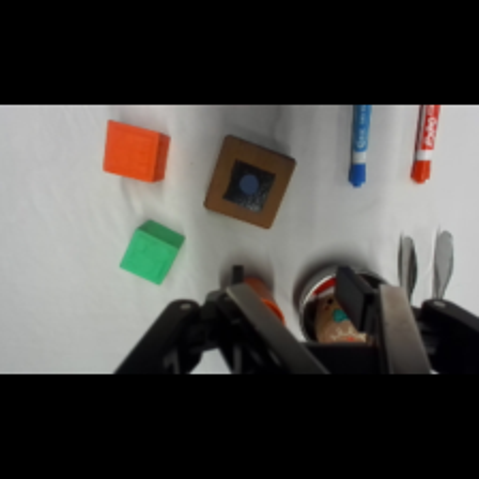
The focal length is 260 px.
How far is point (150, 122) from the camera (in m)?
0.328
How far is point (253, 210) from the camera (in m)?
0.324
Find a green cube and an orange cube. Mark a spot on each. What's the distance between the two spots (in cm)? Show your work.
Green cube: pixel (150, 251), depth ≈ 32.1 cm
Orange cube: pixel (135, 150), depth ≈ 28.9 cm
Gap across the image ≈ 11.4 cm
Depth gap = 32.1 - 28.9 = 3.2 cm
Total distance = √(gap across the image² + depth gap²) = √(11.4² + 3.2²) = 11.8 cm
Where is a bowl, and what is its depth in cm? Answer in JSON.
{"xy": [321, 287], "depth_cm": 35.6}
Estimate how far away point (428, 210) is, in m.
0.367
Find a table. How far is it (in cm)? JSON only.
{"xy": [65, 279], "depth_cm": 38.4}
